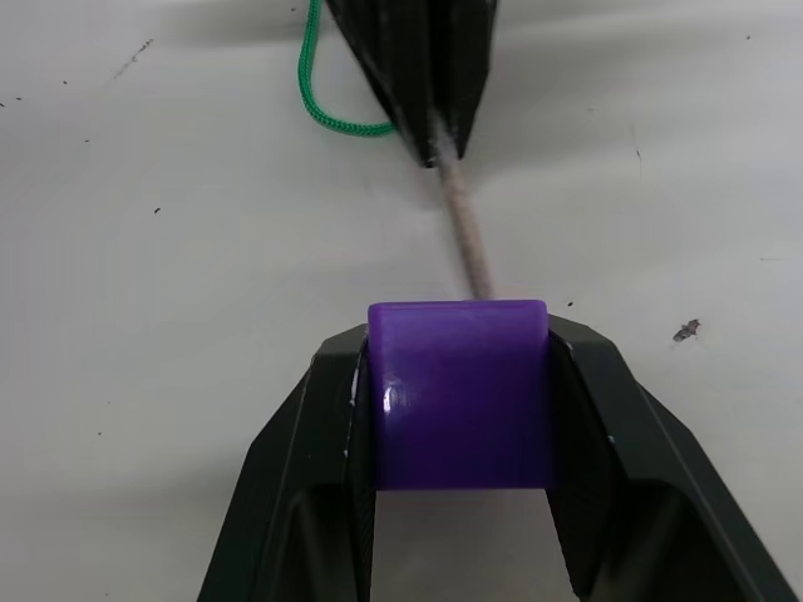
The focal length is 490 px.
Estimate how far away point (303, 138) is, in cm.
11.9
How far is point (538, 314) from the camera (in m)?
0.08
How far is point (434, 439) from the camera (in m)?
0.07
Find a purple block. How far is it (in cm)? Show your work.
Position in the image: (458, 366)
Edges: (458, 302), (463, 488)
Size in pixels = √((463 − 458)² + (488 − 302)²) = 186 px
True size ≈ 2.9 cm
Distance from the camera = focal length × true size / size in pixels = 490 × 2.9 / 186 = 7.6 cm
